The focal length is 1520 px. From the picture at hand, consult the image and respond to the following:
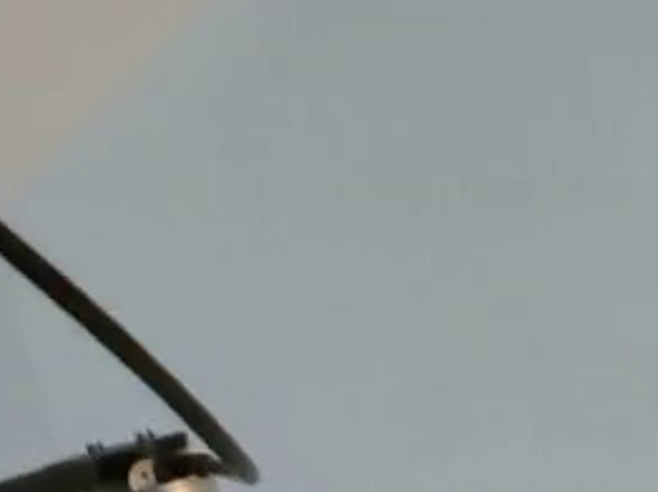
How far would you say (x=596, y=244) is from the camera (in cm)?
71.1

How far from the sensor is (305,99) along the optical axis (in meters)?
0.751

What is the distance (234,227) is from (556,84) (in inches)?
6.87

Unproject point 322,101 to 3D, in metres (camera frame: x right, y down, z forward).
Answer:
(-0.003, -0.071, 0.750)

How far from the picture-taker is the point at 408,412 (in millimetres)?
742

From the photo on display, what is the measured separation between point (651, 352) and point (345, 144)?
17.9 cm

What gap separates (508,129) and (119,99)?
0.627 feet

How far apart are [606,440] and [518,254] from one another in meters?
0.097

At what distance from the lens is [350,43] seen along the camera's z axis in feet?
2.439

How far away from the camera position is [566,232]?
2.348 feet

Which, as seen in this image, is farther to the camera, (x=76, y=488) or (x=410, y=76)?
(x=410, y=76)

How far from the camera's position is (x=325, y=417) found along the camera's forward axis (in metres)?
0.755

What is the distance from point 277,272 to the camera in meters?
0.761

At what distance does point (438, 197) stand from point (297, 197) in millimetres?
72

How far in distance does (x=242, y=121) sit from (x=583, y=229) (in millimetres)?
177

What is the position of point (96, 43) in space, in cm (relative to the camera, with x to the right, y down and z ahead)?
(-11.1, -9.6, 74.0)

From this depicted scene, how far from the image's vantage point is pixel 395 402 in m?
0.744

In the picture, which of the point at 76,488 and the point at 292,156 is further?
the point at 292,156

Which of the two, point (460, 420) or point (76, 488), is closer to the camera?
point (76, 488)

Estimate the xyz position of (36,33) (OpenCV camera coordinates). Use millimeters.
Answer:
(-137, -99, 725)

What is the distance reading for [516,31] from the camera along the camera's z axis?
0.725 meters
